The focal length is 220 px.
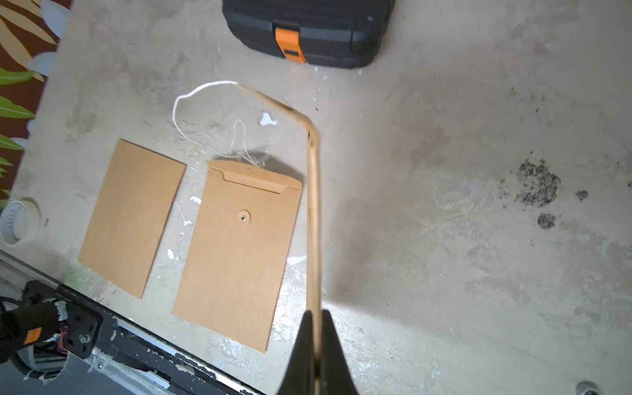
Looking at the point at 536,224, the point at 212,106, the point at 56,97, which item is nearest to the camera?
the point at 536,224

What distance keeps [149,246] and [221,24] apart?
1.332ft

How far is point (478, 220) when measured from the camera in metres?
0.293

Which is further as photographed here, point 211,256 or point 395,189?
point 211,256

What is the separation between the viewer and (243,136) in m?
0.383

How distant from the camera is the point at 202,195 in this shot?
1.280ft

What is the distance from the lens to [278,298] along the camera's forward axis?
1.117 feet

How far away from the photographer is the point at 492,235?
28.7 centimetres

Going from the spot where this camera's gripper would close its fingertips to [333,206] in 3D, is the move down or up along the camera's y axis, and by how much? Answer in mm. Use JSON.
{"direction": "up", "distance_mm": 37}

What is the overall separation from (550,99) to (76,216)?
2.698 feet

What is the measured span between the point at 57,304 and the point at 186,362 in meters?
0.279

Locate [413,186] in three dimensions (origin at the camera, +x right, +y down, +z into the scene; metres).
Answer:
(0.140, -0.013, 0.314)

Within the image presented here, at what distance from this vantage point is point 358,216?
12.86 inches

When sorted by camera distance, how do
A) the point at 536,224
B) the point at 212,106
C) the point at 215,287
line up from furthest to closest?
1. the point at 212,106
2. the point at 215,287
3. the point at 536,224

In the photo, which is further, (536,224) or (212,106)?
(212,106)

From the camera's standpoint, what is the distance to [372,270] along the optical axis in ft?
1.032

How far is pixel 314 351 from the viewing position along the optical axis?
73 millimetres

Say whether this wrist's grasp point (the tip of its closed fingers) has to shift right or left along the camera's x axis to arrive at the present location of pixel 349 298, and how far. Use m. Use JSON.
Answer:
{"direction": "right", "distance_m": 0.049}

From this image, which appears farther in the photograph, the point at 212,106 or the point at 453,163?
the point at 212,106

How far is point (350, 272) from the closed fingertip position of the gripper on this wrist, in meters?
0.236

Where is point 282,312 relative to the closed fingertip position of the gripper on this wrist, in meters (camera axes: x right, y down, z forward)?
(-0.049, 0.113, 0.241)

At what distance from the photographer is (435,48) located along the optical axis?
1.074ft

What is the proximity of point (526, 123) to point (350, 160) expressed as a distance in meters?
0.233

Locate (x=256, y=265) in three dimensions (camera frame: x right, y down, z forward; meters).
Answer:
(-0.091, 0.101, 0.351)

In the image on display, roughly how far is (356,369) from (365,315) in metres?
0.069

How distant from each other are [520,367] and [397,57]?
414 millimetres

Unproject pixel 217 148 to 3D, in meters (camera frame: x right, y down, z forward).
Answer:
(-0.171, -0.079, 0.392)
